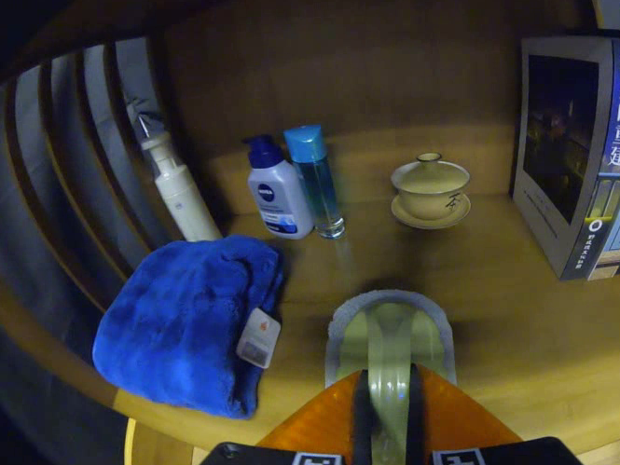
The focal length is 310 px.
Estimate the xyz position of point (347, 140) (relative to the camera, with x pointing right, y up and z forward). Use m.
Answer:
(0.041, 0.131, 0.360)

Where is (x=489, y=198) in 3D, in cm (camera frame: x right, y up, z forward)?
(23.2, 5.5, 35.1)

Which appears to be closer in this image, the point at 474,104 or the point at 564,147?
the point at 564,147

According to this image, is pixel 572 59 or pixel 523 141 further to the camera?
pixel 523 141

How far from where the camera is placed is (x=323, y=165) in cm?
30.1

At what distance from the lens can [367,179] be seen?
391mm

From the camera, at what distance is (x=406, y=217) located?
328 mm

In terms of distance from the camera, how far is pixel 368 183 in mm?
394

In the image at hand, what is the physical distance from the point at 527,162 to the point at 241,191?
38.6 cm

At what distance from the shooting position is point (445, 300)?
236 mm

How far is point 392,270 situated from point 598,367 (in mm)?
217

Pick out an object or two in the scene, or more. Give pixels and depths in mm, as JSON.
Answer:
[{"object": "lidded teacup", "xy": [431, 184], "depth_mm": 282}]

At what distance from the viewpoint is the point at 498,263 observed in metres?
0.253

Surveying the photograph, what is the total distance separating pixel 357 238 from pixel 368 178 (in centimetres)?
10.0

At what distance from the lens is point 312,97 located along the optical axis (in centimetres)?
33.2

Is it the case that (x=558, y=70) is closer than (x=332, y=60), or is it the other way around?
(x=558, y=70)

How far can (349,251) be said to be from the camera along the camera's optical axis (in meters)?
0.330

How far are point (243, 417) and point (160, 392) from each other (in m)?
0.067
